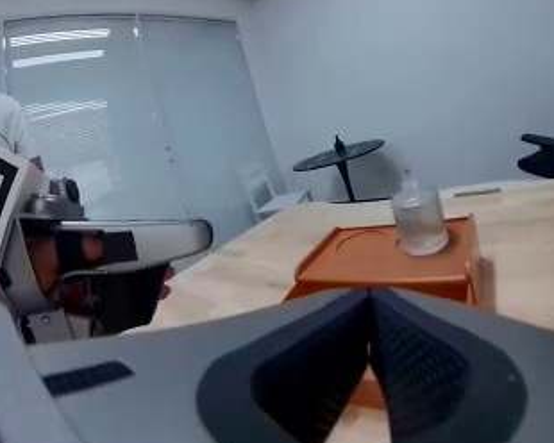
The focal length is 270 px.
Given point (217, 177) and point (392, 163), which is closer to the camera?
point (392, 163)

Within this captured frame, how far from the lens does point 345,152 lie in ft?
6.678

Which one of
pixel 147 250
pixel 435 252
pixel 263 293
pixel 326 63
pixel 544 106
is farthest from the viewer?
pixel 326 63

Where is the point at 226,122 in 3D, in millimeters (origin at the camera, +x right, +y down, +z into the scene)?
(-522, -921, 2562)

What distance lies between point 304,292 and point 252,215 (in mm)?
2412

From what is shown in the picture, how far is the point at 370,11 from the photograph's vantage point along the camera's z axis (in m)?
1.713

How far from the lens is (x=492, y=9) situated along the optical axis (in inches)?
42.80

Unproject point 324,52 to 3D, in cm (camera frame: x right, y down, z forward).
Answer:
(36.2, -155.1, 217.0)

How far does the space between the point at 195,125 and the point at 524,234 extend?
8.193ft

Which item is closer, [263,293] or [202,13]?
[263,293]

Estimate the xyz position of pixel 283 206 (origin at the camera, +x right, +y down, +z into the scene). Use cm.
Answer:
(5.0, -12.6, 235.7)

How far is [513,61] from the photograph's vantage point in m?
1.163

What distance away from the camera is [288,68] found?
2.506 metres

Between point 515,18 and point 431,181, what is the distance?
4.960 feet

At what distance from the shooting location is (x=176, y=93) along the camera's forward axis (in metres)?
2.237

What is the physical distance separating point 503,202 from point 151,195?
7.507ft

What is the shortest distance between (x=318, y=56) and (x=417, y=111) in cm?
109.6

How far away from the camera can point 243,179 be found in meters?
2.460

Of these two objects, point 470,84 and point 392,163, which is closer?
point 470,84

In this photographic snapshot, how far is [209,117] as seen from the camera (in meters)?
2.452

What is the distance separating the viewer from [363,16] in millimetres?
1778

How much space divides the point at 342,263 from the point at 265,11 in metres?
3.054

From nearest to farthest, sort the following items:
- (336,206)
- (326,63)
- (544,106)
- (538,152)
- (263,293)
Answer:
1. (263,293)
2. (336,206)
3. (538,152)
4. (544,106)
5. (326,63)
